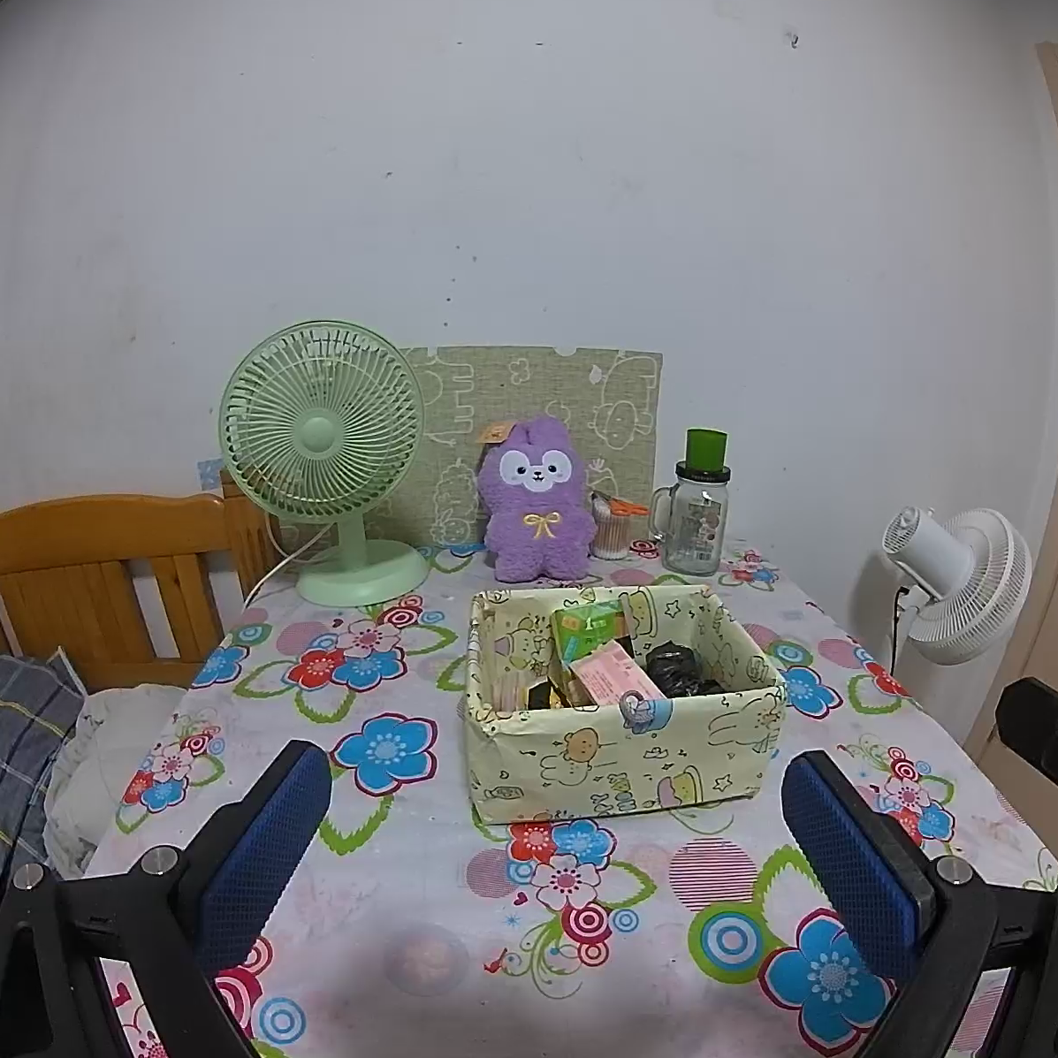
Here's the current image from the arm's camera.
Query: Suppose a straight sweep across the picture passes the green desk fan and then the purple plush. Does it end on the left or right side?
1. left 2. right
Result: 2
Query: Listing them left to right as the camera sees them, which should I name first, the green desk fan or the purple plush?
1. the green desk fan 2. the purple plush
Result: 1
